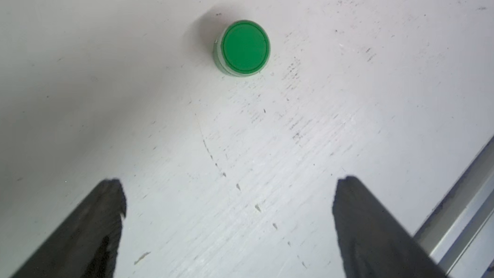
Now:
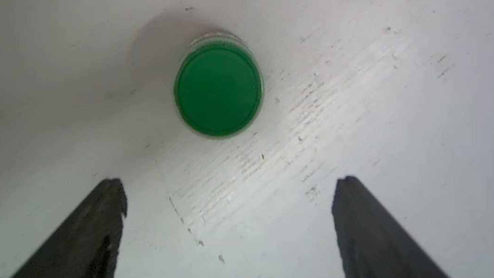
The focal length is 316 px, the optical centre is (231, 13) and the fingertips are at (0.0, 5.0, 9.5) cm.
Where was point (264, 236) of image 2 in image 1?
[267, 169]
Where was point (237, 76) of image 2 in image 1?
[255, 38]
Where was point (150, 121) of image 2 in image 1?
[194, 84]
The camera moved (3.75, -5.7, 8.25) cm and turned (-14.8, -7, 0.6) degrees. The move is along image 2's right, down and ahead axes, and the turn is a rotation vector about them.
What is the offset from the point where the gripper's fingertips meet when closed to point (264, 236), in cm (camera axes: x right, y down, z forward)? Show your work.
Same point in image 1: (267, 169)
Lens distortion: small
Corrected for the turn = (267, 169) rotated by (14.8, 7, -0.6) degrees = (303, 79)
Disparity in y = 79 - 236 = -157 px
Pixels from centre = 79 - 13 = 66 px
Depth = (focal length * move down - pixels from centre * move ahead) / disparity = (316 * (-5.7) - 66 * 8.25) / (-157) = (-1801.2 - 544.5) / (-157) = -2345.7 / (-157) = 14.9 cm
Right of the camera ~ 1.6 cm
Down from the camera ~ 9.9 cm
Offset = (right, down, depth) - fingertips = (1.6, 9.9, 14.9) - (0.0, 5.0, 9.5) = (1.6, 4.9, 5.4) cm
Between the fingers? no
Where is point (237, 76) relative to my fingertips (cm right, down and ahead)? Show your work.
Same point in image 1: (255, 38)
Lens distortion: small
Corrected for the turn = (255, 38) rotated by (14.8, 7, -0.6) degrees = (295, -45)
Disparity in y = -45 - 76 = -121 px
Pixels from centre = -45 - 13 = -58 px
Depth = (focal length * move down - pixels from centre * move ahead) / disparity = (316 * (-5.7) - (-58) * 8.25) / (-121) = (-1801.2 - (-478.5)) / (-121) = -1322.7 / (-121) = 10.9 cm
Right of the camera ~ 0.2 cm
Down from the camera ~ 2.0 cm
Offset = (right, down, depth) - fingertips = (0.2, 2.0, 10.9) - (0.0, 5.0, 9.5) = (0.2, -3.0, 1.4) cm
Between the fingers? no
